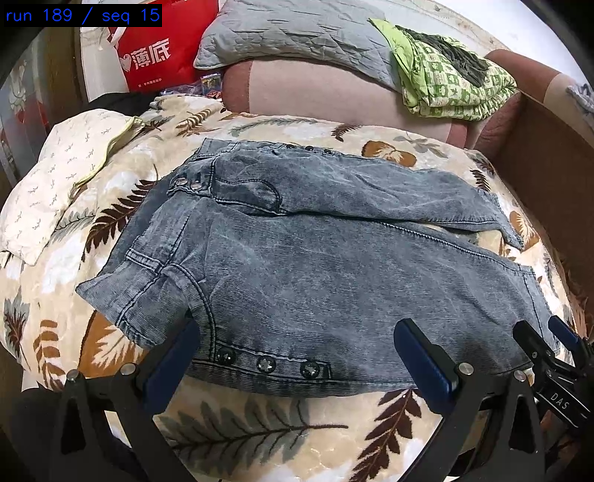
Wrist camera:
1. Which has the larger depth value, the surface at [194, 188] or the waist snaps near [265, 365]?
surface at [194, 188]
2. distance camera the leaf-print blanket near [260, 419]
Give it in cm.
14.0
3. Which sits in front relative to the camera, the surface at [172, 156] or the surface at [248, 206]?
surface at [248, 206]
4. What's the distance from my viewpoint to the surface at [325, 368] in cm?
15.5
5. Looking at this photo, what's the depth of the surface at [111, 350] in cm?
14.7
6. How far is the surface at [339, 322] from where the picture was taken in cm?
18.8
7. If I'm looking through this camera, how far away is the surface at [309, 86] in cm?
51.3
